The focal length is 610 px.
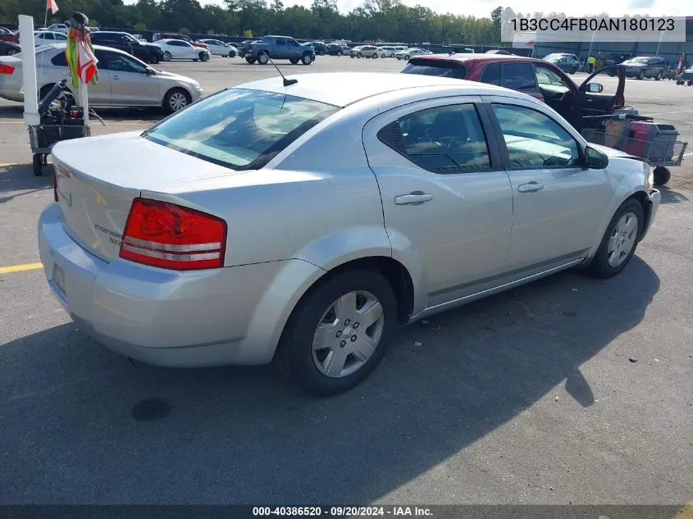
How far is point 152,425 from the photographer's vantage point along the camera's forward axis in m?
3.09

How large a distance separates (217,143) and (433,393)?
6.22 ft

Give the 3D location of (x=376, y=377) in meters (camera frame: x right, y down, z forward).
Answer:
(0.18, 0.71, 3.67)

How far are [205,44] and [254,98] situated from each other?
48691 millimetres

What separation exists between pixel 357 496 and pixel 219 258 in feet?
4.03

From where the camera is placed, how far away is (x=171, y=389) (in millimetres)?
3426

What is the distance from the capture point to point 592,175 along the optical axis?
4.65 m

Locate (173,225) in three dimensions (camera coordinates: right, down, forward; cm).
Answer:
(-77, -15, 271)

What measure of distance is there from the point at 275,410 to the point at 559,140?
290 cm

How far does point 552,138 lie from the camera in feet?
14.8

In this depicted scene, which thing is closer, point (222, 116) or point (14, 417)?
point (14, 417)

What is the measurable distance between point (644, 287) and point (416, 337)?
2.38 metres

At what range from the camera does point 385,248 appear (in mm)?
3301

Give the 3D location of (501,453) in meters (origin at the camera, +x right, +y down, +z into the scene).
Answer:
(0.77, 0.97, 3.03)

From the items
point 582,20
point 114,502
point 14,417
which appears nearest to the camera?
point 114,502

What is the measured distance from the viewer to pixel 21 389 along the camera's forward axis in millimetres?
3316

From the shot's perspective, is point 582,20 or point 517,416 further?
point 582,20

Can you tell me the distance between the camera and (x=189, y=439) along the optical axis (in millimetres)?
3010

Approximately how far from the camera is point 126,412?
10.4 ft

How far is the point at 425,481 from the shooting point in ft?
9.23

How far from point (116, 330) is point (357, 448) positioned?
1288 millimetres

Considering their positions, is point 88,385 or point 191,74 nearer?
point 88,385

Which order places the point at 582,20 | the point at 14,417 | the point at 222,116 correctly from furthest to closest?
the point at 582,20 → the point at 222,116 → the point at 14,417
